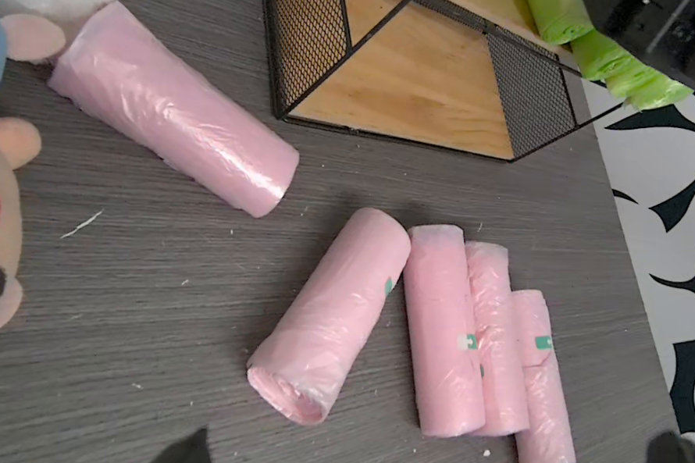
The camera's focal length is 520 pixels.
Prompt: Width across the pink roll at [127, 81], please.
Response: 49 millimeters

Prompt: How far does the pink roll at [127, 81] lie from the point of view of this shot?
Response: 281 millimeters

